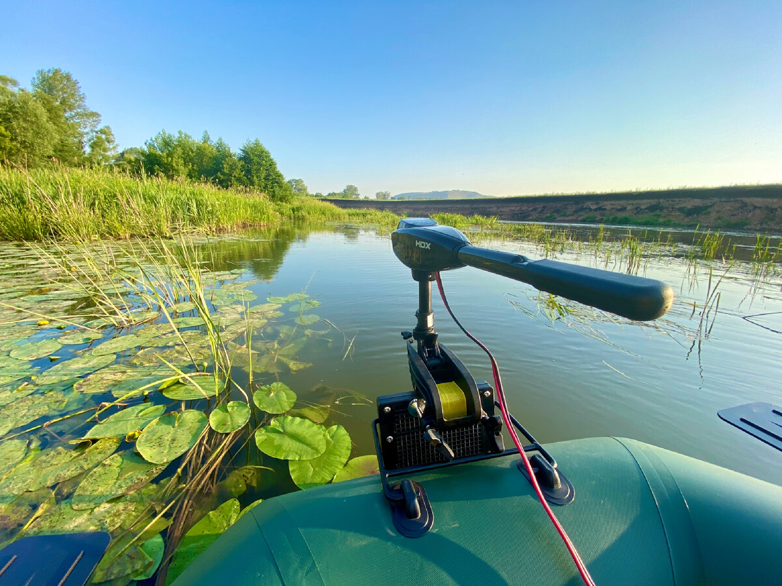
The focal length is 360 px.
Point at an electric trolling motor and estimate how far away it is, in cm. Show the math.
Position in the image: (453, 389)
Endpoints: (391, 516), (547, 260)
Size in the image = √((547 - 391)² + (516 - 260)²) = 300 px
Real size ≈ 42.1 cm
Distance = focal length × real size / size in the image = 360 × 42.1 / 300 = 50.5 cm
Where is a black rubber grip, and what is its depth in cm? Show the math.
Position in the image: (579, 282)
Endpoints: (458, 253), (671, 305)
Size in the image = √((671 - 458)² + (305 - 253)²) = 219 px
Real size ≈ 22.1 cm
Distance = focal length × real size / size in the image = 360 × 22.1 / 219 = 36.3 cm
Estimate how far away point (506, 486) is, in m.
0.475
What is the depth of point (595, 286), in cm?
35.6
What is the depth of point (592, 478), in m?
0.489
